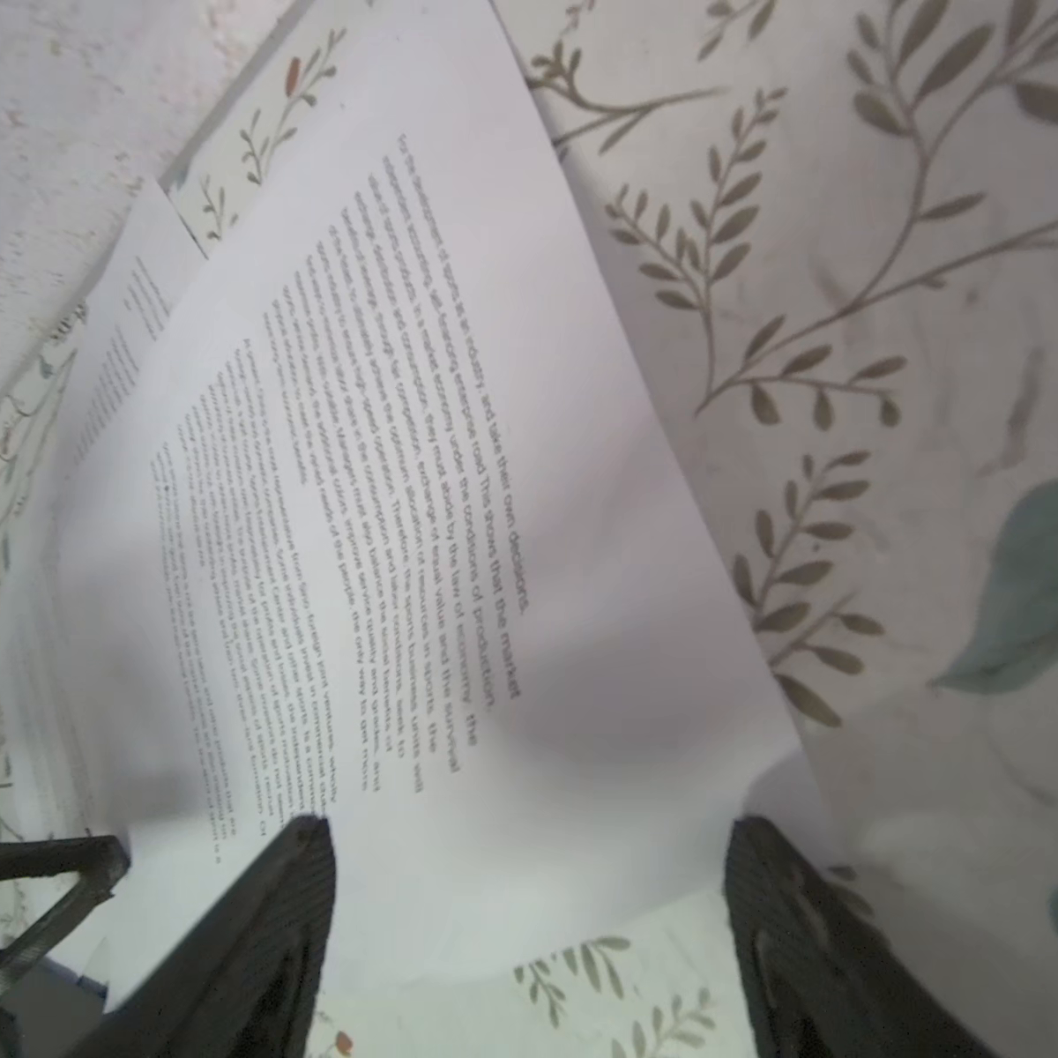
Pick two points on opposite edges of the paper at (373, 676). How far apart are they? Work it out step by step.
Real size ≈ 22.8 cm
Edge pixels: (203, 269), (497, 971)
Size in pixels = √((497 - 203)² + (971 - 269)²) = 761 px
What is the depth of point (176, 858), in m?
0.211
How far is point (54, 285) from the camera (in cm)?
35.6
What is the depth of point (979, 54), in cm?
8.5
